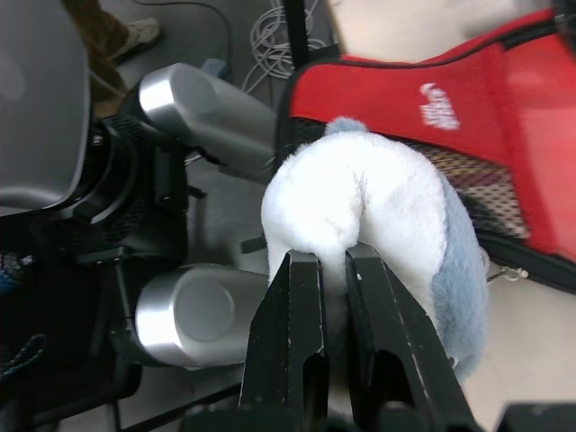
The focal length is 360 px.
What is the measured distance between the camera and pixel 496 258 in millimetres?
164

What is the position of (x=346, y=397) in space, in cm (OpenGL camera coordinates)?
(1.4, -4.0, -7.8)

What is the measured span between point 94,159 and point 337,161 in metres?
0.219

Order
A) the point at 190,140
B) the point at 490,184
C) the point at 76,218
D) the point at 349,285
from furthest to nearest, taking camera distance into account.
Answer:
the point at 190,140 → the point at 76,218 → the point at 490,184 → the point at 349,285

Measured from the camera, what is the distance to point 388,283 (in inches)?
2.97

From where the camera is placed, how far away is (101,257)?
12.12 inches

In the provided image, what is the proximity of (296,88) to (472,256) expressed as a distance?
14.0cm

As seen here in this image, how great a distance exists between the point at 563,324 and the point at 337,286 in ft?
0.486

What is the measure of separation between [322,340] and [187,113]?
0.347m

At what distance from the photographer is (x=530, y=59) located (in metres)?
0.188

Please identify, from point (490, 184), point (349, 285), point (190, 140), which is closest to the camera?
point (349, 285)

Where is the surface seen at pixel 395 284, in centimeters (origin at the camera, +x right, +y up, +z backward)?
(2.4, -1.5, -7.6)

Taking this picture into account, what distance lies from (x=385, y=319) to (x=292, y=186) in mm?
45

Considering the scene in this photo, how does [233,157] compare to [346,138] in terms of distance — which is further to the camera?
[233,157]

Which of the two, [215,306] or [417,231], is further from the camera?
[215,306]

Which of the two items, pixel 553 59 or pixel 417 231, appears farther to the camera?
pixel 553 59

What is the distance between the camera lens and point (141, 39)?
1258 millimetres

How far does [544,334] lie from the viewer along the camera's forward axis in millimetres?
166

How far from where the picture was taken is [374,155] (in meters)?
0.101

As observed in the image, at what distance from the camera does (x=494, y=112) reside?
180 mm

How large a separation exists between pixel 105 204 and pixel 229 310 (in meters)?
0.145

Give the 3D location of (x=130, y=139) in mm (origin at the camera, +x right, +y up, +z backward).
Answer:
(-130, 65, -305)

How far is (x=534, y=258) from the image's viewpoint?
0.158 metres
